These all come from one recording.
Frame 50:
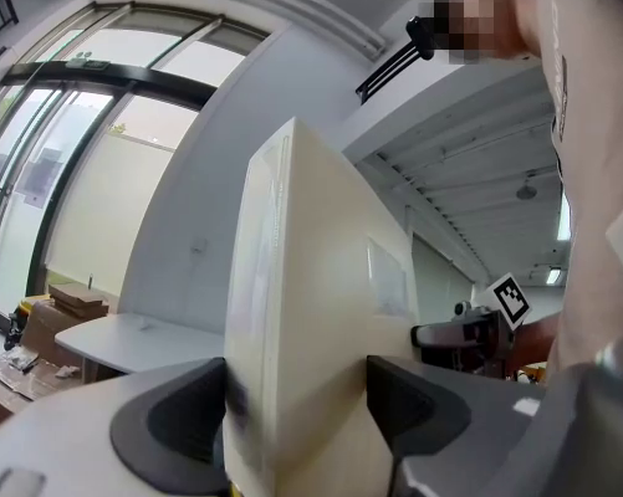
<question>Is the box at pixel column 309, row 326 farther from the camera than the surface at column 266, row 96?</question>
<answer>Nope.</answer>
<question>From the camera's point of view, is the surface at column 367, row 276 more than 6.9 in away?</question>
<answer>Nope.</answer>
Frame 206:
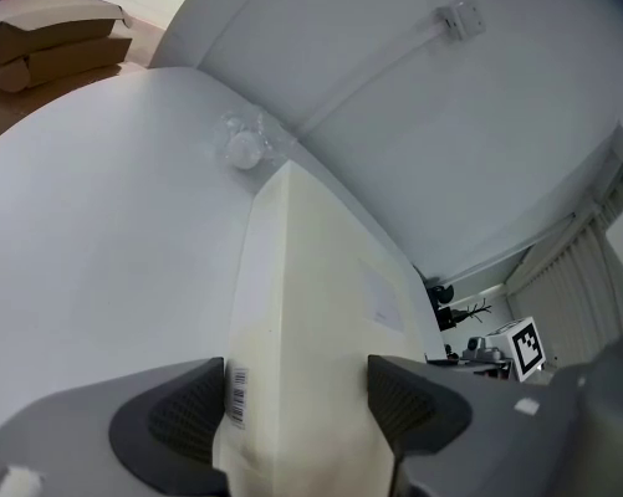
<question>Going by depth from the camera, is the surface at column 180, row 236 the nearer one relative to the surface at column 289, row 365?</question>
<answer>Nope.</answer>
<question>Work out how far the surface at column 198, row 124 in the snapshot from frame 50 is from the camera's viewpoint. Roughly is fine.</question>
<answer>Roughly 43 in.</answer>
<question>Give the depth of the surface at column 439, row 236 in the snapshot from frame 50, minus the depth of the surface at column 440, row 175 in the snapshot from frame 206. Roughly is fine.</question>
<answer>79 in.</answer>
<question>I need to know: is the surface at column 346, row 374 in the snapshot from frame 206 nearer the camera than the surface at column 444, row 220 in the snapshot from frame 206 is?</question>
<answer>Yep.</answer>
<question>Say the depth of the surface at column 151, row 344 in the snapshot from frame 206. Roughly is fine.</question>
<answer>Roughly 3 in.</answer>
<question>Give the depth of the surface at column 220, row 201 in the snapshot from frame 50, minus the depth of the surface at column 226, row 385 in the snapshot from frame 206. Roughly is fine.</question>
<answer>42 in.</answer>
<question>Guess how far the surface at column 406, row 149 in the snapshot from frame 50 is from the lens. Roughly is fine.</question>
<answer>Roughly 66 in.</answer>
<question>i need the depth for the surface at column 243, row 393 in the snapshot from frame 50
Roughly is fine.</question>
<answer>Roughly 2 in.</answer>
